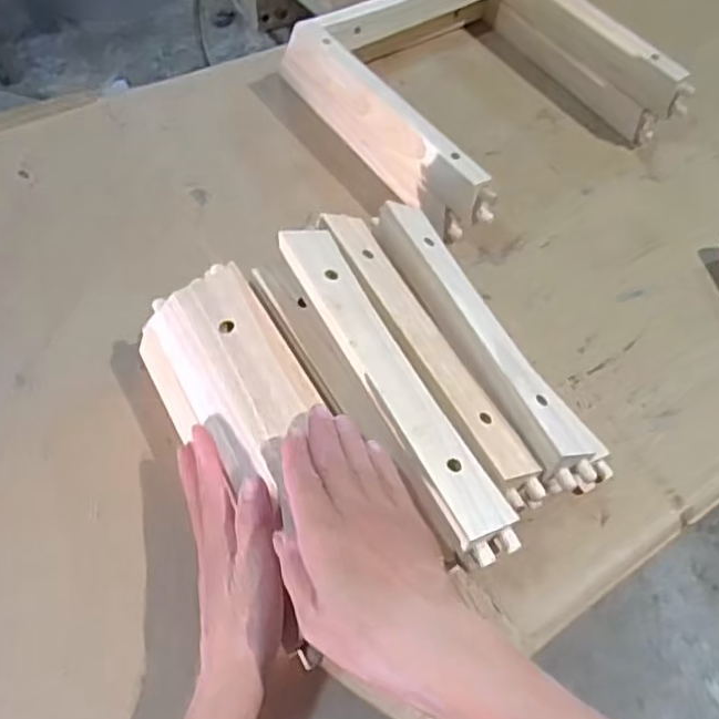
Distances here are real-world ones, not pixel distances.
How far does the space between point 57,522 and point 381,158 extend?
16.98 inches

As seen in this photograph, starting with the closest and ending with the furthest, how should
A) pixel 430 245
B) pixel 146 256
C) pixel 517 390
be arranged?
pixel 517 390 → pixel 430 245 → pixel 146 256

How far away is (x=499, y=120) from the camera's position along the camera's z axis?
734 millimetres

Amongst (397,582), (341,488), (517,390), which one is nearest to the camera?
(397,582)

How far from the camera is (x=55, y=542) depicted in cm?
48.5

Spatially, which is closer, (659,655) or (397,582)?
(397,582)

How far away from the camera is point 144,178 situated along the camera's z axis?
67.7cm

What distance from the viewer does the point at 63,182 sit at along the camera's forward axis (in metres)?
0.667

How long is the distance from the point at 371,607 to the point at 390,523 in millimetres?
50

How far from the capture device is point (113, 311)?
0.590 metres

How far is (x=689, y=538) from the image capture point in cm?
129.3

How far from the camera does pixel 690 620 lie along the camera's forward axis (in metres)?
1.219

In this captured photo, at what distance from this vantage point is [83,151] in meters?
0.691

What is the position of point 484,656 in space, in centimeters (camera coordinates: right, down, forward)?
(5.6, 13.2, 30.7)

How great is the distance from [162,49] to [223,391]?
69.94 inches

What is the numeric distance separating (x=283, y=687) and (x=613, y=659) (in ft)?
3.087

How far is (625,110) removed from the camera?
72.2 centimetres

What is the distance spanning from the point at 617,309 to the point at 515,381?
205 millimetres

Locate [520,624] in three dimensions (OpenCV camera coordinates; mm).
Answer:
(110, 180, 468)

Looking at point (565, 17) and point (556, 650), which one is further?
point (556, 650)

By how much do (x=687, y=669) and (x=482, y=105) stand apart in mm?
1024

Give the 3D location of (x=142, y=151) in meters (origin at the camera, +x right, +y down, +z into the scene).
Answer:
(-0.216, -0.208, 0.695)

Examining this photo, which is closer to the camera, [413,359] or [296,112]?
[413,359]
